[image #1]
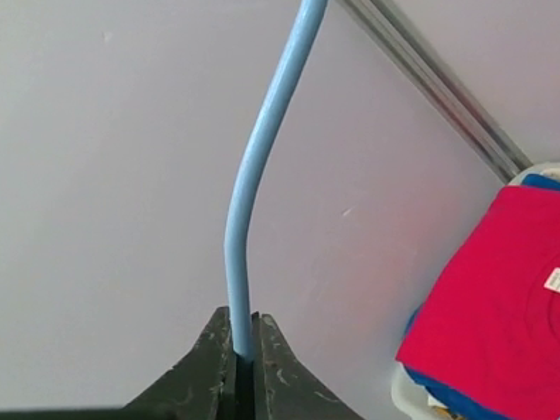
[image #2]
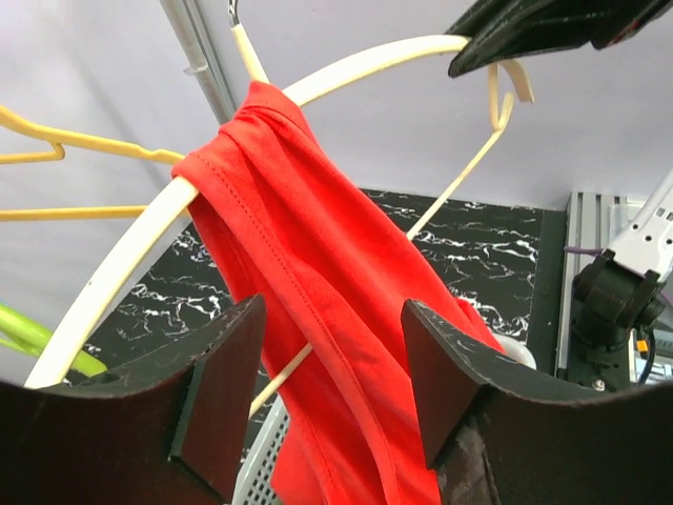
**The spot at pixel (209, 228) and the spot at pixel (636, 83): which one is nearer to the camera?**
spot at pixel (209, 228)

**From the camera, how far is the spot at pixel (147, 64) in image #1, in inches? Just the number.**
20.5

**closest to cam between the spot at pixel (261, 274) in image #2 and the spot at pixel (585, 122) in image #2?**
spot at pixel (261, 274) in image #2

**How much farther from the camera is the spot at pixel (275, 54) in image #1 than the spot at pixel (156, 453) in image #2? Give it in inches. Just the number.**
20.4

